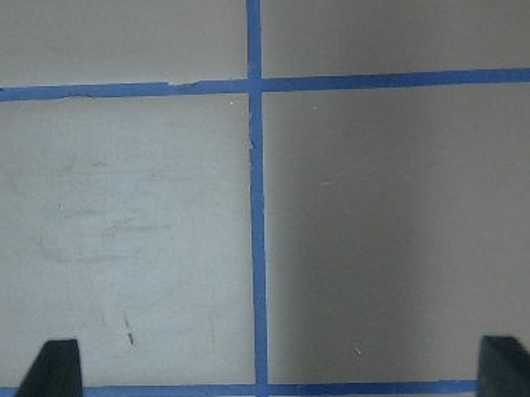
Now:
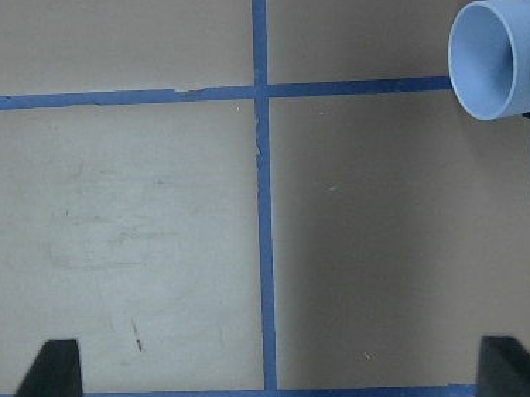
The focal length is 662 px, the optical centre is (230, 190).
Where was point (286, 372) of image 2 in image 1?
[277, 366]
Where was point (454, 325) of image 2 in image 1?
[445, 321]
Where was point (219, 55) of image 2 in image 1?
[213, 49]
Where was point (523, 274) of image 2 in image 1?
[514, 270]
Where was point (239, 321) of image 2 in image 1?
[231, 315]
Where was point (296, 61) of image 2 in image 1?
[289, 55]
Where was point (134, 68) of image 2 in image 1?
[128, 61]
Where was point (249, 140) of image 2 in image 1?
[242, 134]
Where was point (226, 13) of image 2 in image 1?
[220, 6]
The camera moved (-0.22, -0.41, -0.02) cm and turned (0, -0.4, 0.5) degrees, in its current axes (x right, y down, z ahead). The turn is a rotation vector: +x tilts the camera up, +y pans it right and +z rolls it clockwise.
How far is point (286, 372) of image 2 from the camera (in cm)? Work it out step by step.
Same point in image 1: (277, 366)
Lens distortion: small
With the camera's turn undone = (277, 366) rotated by (0, 0.4, -0.5) degrees = (283, 366)
Parallax in y = 366 - 372 = -6 px, too small to triangulate
Estimated depth ≈ 51.5 cm
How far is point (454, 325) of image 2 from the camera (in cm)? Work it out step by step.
Same point in image 1: (445, 321)
Lens distortion: small
With the camera's turn undone = (445, 321) rotated by (0, 0.4, -0.5) degrees = (451, 319)
Parallax in y = 319 - 325 = -6 px, too small to triangulate
Estimated depth ≈ 50.1 cm
